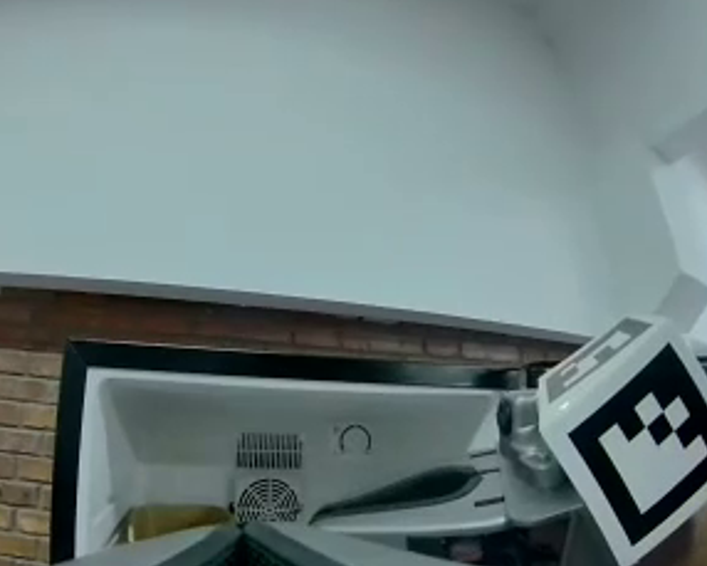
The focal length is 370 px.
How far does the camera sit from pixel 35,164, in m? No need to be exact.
0.62
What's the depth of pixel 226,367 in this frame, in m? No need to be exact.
0.27
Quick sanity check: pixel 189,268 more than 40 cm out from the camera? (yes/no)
Yes
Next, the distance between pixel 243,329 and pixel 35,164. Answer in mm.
615
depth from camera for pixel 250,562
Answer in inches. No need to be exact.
3
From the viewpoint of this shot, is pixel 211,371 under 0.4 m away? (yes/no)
Yes
